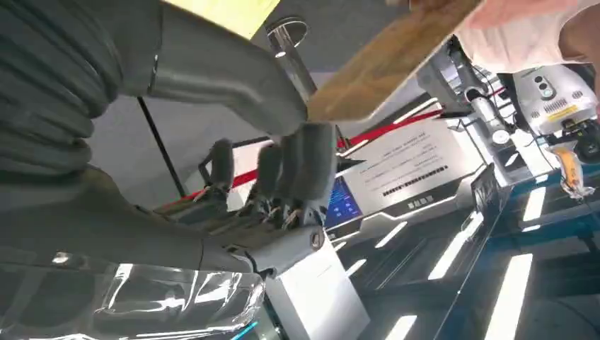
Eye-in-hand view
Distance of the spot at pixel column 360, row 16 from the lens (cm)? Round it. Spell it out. two hundred thirty-seven centimetres
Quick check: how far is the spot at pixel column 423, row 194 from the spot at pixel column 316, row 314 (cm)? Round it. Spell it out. four hundred sixty-five centimetres
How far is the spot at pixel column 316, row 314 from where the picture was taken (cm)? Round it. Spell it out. three hundred fifty-four centimetres
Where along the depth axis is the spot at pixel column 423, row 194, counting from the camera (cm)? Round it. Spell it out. seven hundred fifteen centimetres
